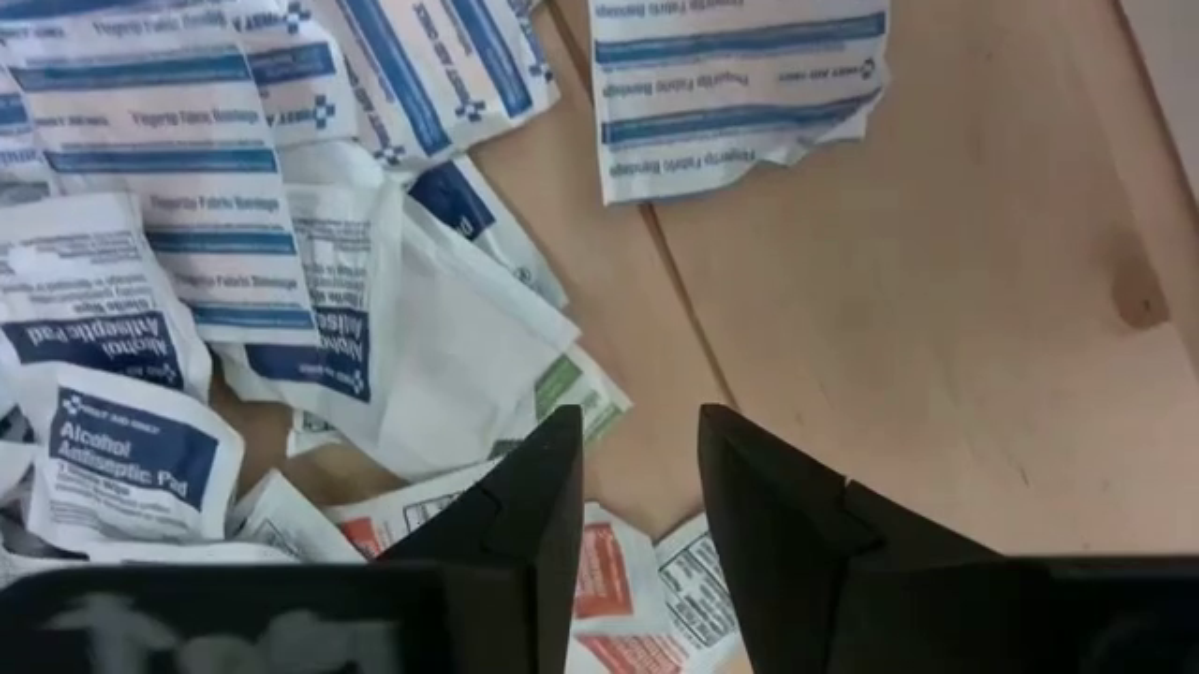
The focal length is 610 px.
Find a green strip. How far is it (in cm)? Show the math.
Pixel: (564, 373)
Edge pixels: (536, 406), (573, 361)
Apparent span = √((573 - 536)² + (406 - 361)²) = 58 px
Real span ≈ 1.3 cm
Distance from the camera = focal length × real span / apparent span = 610 × 1.3 / 58 = 13.7 cm
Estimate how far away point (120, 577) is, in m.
0.035
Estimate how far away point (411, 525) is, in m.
0.137
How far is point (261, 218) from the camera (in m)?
0.122
